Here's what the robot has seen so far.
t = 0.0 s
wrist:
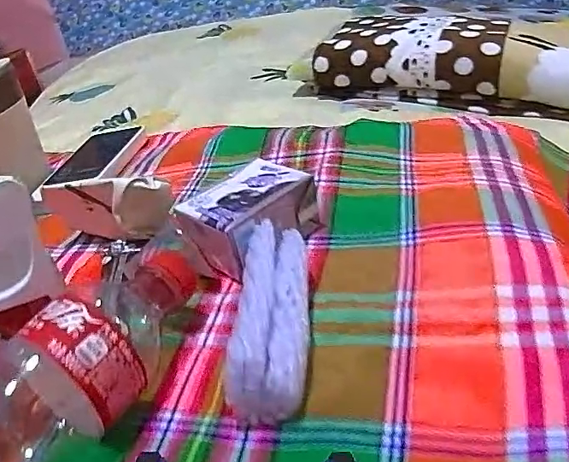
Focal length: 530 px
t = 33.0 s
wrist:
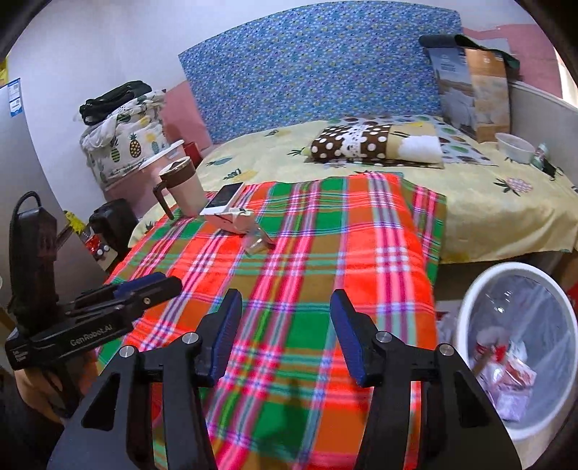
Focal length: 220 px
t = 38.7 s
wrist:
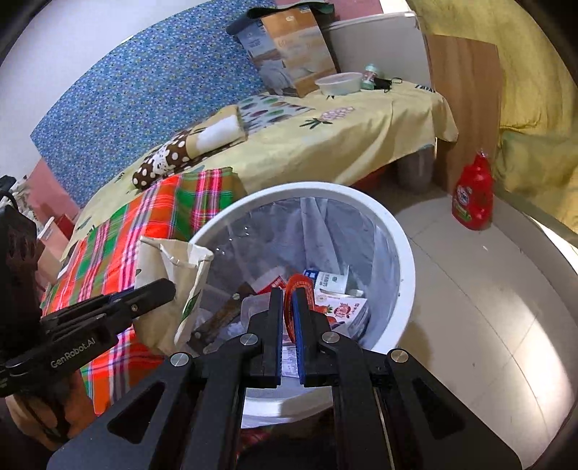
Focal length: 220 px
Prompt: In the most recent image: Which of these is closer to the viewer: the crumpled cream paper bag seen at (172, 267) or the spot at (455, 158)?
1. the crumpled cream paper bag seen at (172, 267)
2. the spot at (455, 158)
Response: 1. the crumpled cream paper bag seen at (172, 267)

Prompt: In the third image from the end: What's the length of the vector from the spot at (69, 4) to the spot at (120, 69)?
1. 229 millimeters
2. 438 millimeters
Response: 2. 438 millimeters

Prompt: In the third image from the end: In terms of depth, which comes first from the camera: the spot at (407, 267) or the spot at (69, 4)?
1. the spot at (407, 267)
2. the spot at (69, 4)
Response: 1. the spot at (407, 267)

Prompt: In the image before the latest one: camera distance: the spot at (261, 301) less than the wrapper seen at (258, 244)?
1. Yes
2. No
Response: 1. Yes

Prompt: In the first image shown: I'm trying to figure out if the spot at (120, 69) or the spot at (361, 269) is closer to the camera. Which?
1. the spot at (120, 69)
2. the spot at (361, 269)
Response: 2. the spot at (361, 269)

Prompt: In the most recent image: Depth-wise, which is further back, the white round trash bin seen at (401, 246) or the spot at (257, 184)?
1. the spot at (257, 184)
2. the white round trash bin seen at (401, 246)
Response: 1. the spot at (257, 184)

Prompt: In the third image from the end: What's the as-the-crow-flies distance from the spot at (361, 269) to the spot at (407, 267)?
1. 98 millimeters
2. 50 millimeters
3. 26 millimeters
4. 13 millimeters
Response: 3. 26 millimeters

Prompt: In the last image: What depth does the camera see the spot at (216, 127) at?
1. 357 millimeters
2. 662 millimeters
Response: 2. 662 millimeters

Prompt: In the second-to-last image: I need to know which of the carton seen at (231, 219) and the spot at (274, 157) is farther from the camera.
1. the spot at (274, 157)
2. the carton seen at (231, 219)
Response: 1. the spot at (274, 157)

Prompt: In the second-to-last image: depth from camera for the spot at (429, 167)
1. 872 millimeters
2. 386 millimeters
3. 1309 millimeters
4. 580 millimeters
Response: 4. 580 millimeters

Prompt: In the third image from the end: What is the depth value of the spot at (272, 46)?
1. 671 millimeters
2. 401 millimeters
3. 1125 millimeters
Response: 3. 1125 millimeters

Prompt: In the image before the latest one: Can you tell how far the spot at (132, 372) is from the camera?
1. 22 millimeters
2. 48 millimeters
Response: 2. 48 millimeters

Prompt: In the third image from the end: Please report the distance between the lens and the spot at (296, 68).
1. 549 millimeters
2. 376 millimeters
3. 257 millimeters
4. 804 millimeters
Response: 4. 804 millimeters

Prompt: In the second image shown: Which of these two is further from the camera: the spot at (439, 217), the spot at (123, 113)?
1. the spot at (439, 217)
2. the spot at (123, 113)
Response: 2. the spot at (123, 113)

